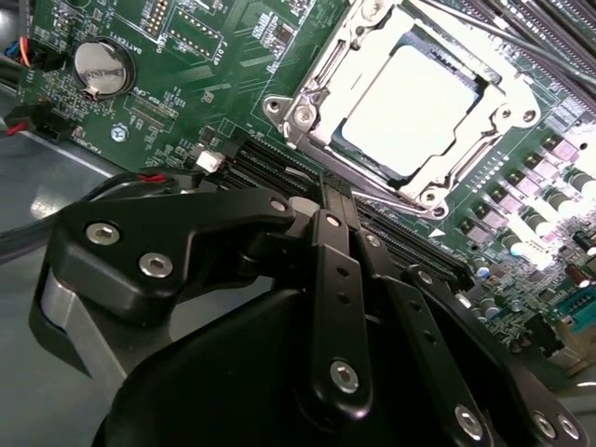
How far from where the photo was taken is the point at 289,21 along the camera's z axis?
141 mm

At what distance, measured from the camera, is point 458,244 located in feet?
0.629

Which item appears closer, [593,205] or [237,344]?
[237,344]

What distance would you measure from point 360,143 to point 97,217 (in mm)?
109

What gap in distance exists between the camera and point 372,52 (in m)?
0.139

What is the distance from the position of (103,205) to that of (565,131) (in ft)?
0.601

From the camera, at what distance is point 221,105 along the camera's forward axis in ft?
0.517

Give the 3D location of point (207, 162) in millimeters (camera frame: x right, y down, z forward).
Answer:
(-37, -24, 151)

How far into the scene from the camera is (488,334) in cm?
10.6

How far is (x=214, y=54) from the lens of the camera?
147 millimetres

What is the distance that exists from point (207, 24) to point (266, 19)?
0.023 m

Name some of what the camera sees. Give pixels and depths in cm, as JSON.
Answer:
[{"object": "green motherboard", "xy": [187, 56], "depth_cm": 14.8}, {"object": "cpu cover", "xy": [317, 88], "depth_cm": 14.7}]

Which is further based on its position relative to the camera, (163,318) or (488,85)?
(488,85)

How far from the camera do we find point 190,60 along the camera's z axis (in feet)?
0.488

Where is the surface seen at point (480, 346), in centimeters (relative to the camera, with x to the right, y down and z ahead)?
(4.9, 3.4, 9.8)

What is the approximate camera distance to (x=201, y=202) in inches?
3.92

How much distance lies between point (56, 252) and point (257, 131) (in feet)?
0.348
